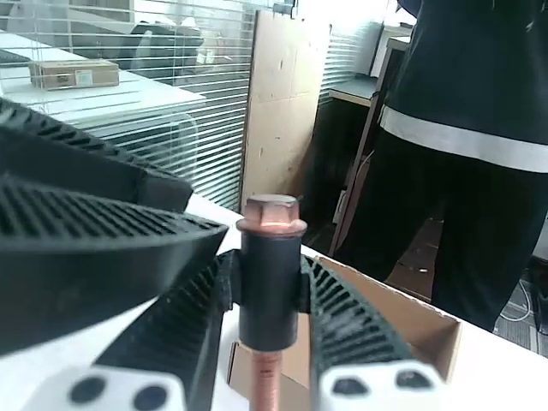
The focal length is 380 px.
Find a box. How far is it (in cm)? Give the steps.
Location: (67, 73)
Endpoints: (31, 76), (117, 72)
Apparent size = sqrt((117 - 31)^2 + (76 - 72)^2) = 86 px
Actual size ≈ 15.6 cm
Depth = focal length * actual size / apparent size = 380 * 15.6 / 86 = 68.9 cm
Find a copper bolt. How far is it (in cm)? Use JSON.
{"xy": [267, 363], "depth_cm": 13.2}
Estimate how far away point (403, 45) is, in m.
0.959
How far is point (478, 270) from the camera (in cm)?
82.5
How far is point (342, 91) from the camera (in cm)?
149.4
